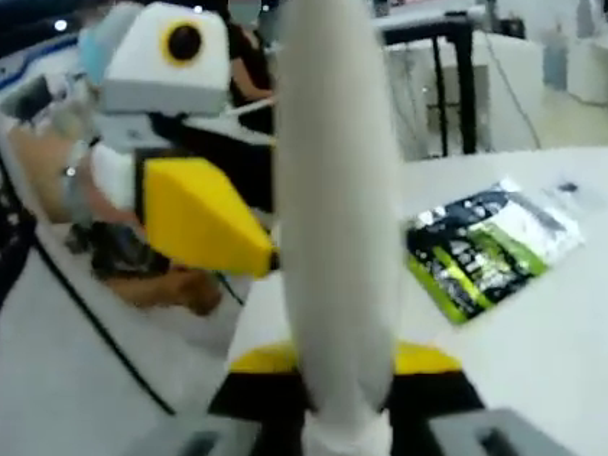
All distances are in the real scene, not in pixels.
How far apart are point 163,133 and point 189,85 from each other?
3.0 centimetres

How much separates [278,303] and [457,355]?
0.140 m

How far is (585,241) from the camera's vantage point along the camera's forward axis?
0.575 ft

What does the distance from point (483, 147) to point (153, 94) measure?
2.014m

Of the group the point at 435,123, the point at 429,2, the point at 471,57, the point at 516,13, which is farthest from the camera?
the point at 516,13

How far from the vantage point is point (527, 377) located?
125 millimetres

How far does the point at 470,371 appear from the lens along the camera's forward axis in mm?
146

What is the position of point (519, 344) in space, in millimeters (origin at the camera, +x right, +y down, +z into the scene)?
(131, 77, 144)

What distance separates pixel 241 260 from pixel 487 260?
203 mm

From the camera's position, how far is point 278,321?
0.223 metres

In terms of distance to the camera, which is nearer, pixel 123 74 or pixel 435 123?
pixel 123 74

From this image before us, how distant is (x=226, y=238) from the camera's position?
0.075 m

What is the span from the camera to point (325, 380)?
0.073 metres

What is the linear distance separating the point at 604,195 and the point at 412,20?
31.0cm

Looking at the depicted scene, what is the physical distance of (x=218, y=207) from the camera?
0.077 meters

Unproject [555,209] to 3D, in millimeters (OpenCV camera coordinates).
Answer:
(238, -14, 215)

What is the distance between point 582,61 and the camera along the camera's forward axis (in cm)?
167.0

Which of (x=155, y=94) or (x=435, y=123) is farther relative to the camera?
(x=435, y=123)

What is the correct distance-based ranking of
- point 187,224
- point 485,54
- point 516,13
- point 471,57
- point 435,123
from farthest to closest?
1. point 516,13
2. point 435,123
3. point 485,54
4. point 471,57
5. point 187,224

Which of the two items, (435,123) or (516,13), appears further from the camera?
(516,13)

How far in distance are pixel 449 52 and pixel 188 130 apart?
1757mm

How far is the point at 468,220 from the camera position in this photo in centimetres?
24.4

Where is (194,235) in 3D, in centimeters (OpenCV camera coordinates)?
(-3.0, 0.2, 7.9)
